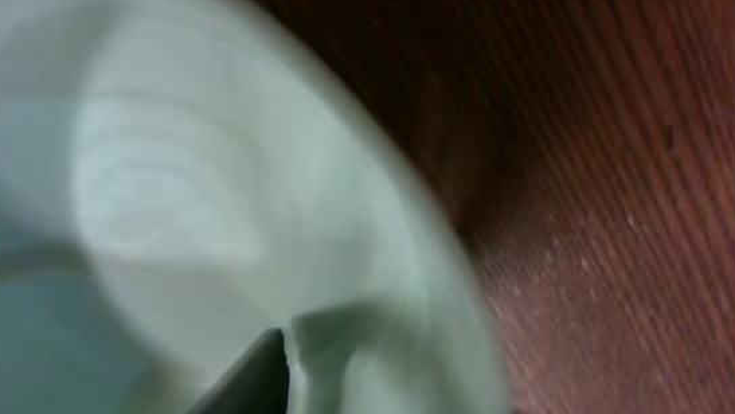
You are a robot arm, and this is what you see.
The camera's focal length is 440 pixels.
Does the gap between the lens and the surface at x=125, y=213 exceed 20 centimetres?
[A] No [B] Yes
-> [A]
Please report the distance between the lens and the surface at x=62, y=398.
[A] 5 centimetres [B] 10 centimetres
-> [B]
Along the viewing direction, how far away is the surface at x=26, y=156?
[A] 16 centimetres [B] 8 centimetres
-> [B]
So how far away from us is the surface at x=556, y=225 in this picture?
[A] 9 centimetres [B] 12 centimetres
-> [A]
